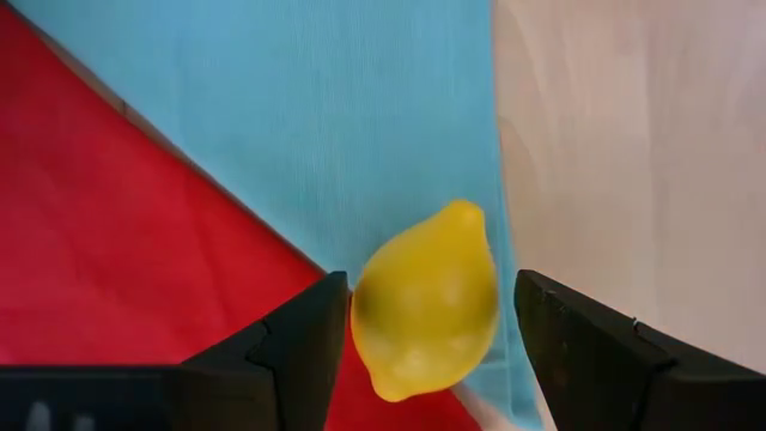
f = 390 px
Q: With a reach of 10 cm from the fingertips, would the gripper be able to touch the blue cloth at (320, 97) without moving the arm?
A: yes
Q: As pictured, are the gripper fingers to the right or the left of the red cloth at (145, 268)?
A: right
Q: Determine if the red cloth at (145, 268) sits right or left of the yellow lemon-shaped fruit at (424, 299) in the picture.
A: left
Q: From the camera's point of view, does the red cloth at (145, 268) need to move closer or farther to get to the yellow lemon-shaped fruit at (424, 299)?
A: closer
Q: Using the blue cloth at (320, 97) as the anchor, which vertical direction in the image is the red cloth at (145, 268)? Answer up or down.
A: down
